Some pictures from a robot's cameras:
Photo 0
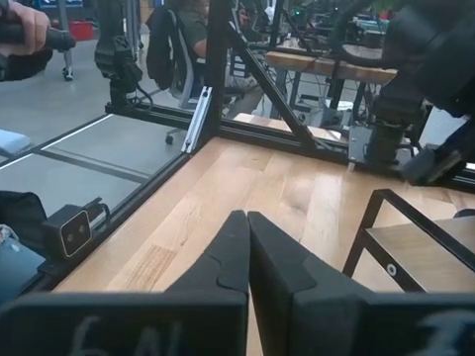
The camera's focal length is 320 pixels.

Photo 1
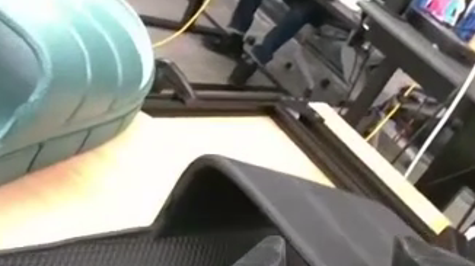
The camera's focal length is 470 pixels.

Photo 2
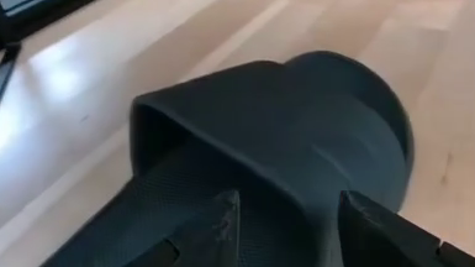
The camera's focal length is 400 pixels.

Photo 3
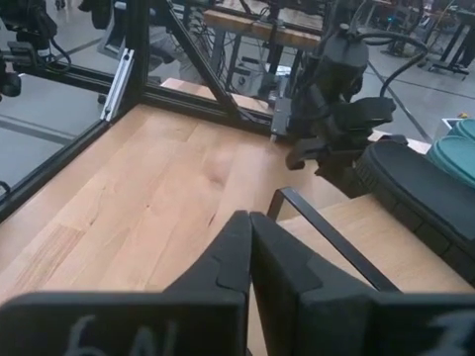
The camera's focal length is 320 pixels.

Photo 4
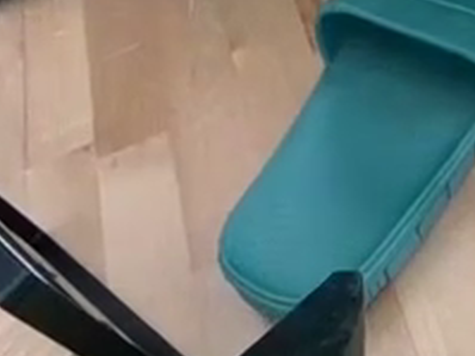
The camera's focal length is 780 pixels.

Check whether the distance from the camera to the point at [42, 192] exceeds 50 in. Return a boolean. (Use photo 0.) True
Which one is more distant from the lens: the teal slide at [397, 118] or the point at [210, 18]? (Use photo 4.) The point at [210, 18].
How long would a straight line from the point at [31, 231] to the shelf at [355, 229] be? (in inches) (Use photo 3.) 13.7 in.
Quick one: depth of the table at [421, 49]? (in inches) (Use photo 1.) 35.6 in.
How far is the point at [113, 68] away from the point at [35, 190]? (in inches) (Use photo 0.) 63.9 in.
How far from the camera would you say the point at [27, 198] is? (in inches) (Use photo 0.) 31.8 in.
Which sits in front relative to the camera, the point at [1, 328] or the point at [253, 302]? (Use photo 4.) The point at [1, 328].
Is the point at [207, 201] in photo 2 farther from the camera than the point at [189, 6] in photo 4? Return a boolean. False
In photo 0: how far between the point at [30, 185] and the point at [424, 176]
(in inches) 90.1 in.
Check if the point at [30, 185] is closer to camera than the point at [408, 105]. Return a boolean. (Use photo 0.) False
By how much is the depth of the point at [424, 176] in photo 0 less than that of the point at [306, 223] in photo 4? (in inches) 3.4 in.
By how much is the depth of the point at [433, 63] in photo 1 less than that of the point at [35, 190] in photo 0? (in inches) 42.7 in.
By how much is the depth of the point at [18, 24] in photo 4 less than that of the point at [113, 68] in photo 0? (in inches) 5.2 in.
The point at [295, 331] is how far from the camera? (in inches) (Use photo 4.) 3.4 in.
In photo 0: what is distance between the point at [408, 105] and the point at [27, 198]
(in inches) 35.3 in.
